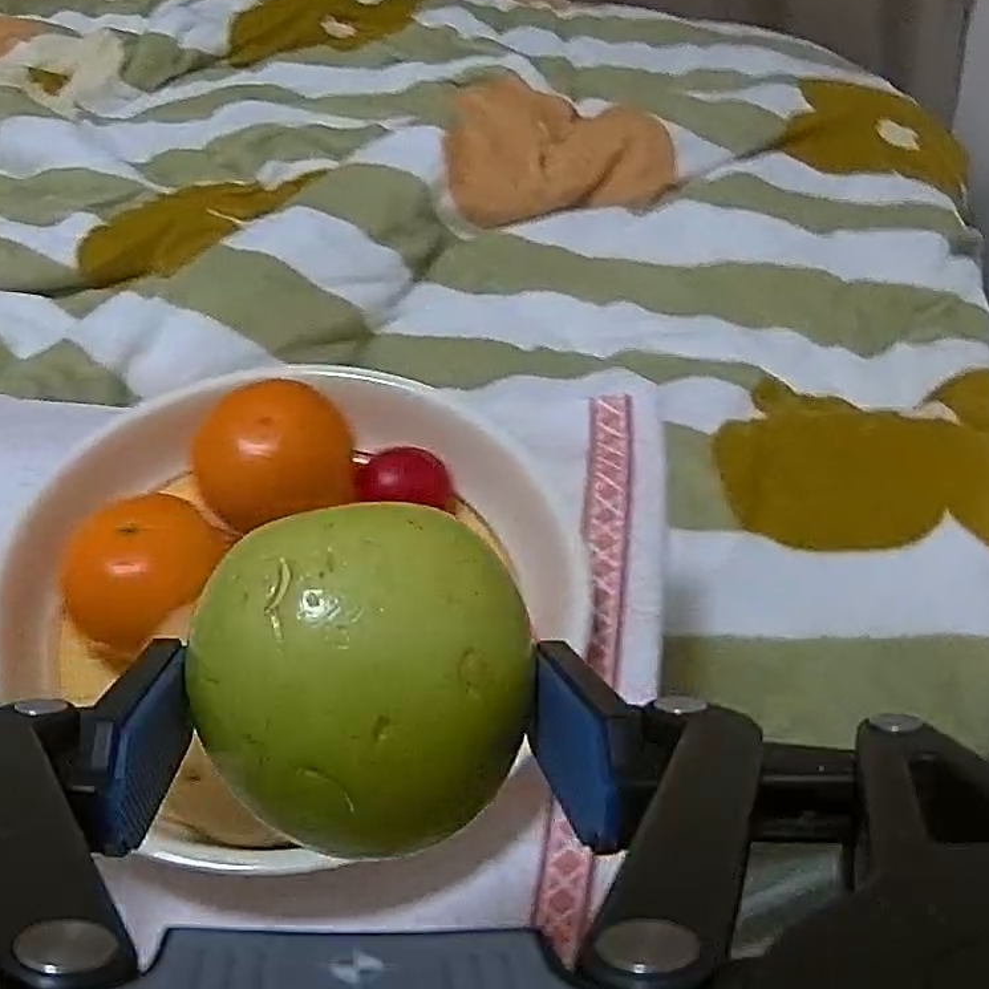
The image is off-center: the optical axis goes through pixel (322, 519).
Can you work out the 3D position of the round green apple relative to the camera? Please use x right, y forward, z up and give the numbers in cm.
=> 0.1, 11.8, -3.0
